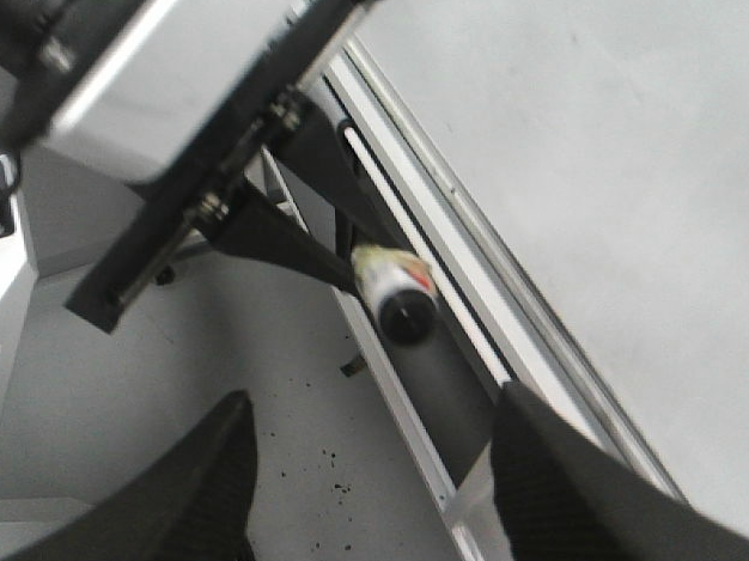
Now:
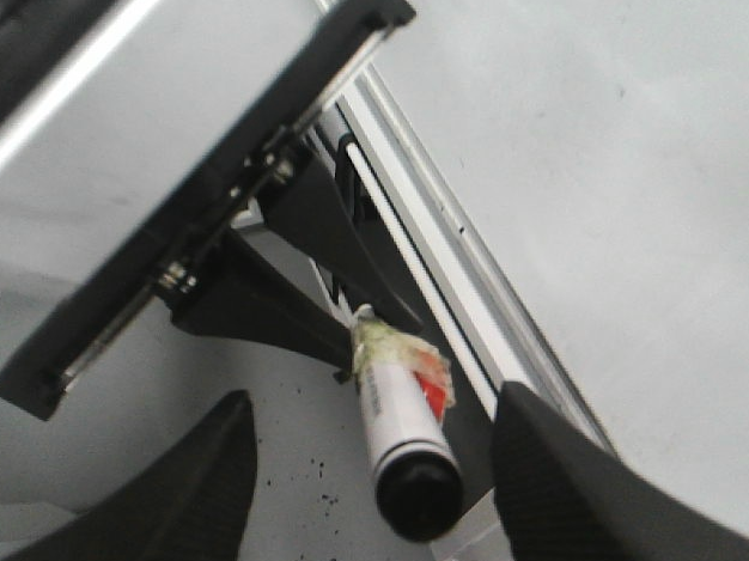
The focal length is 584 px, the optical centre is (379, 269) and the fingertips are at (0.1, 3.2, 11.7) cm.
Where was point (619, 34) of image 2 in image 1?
out of view
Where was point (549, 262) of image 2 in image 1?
[528, 205]
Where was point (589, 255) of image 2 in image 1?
[560, 192]
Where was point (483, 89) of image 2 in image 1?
[463, 55]
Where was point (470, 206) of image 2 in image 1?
[459, 166]
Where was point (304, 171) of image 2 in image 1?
[308, 121]
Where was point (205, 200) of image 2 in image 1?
[232, 136]
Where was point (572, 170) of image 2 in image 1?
[542, 117]
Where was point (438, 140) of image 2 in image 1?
[427, 109]
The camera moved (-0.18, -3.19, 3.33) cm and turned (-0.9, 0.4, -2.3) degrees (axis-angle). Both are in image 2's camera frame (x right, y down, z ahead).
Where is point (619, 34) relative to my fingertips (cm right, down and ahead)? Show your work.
Same point in image 1: out of view, so can't triangulate
Depth ≈ 19.4 cm
Right of the camera = (x - centre x) · depth / focal length = (619 - 379) · 19.4 / 584 = 8.0 cm
Down from the camera = (y - centre y) · depth / focal length = (34 - 269) · 19.4 / 584 = -7.8 cm
From the fingertips = (right, down, depth) - fingertips = (8.0, -7.8, 19.4) - (0.1, 3.2, 11.7) = (7.9, -11.0, 7.7) cm
Would the fingertips close on that exact spot? no
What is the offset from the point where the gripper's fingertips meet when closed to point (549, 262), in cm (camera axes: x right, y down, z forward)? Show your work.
Same point in image 1: (528, 205)
Lens distortion: small
Corrected for the turn = (528, 205) rotated by (0.9, -0.4, 2.3) degrees = (527, 202)
Parallax in y = 202 - 262 = -60 px
Pixels from centre = 202 - 269 = -67 px
Depth = (focal length · move down - pixels from centre · move ahead) / parallax = (584 · (-3.19) - (-67) · 3.33) / (-60) = (-1862.96 - (-223.11)) / (-60) = -1639.85 / (-60) = 27.3 cm
Right of the camera = (x - centre x) · depth / focal length = (549 - 379) · 27.3 / 584 = 7.9 cm
Down from the camera = (y - centre y) · depth / focal length = (262 - 269) · 27.3 / 584 = -0.3 cm
From the fingertips = (right, down, depth) - fingertips = (7.9, -0.3, 27.3) - (0.1, 3.2, 11.7) = (7.8, -3.5, 15.6) cm
Would the fingertips close on that exact spot? no
